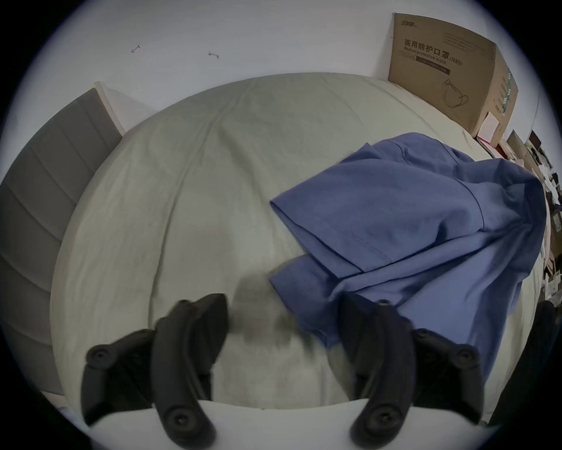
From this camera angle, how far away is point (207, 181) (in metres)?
0.18

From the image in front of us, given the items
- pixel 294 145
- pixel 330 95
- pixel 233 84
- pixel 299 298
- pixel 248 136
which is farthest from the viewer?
pixel 233 84

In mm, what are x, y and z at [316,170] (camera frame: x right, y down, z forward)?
(39, -62, 175)

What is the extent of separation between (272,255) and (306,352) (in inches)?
3.06

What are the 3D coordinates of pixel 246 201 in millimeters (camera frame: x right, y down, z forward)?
(-34, -24, 160)

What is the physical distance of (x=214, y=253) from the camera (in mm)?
134

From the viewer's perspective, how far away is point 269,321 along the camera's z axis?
0.10 metres

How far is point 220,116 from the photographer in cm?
29.6

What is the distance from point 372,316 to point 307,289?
0.07 metres

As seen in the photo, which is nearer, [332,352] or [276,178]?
[332,352]

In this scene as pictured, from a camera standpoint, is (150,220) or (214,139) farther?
(214,139)

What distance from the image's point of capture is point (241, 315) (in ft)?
0.35

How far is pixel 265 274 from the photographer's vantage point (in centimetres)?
12.2

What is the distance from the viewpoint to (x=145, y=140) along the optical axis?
0.33 metres

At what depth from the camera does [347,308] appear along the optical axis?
4.33 inches

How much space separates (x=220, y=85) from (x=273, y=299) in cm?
86.9

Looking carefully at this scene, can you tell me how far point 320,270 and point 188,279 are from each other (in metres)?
0.12

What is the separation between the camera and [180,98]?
539 millimetres

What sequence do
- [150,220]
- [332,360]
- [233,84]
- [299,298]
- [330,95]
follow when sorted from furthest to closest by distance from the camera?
[233,84] → [330,95] → [150,220] → [299,298] → [332,360]

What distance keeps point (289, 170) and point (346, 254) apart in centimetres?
10.7

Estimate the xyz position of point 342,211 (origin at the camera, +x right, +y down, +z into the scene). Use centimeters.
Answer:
(5.1, -1.2, 13.4)

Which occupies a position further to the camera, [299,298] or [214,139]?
[214,139]

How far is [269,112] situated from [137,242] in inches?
12.02
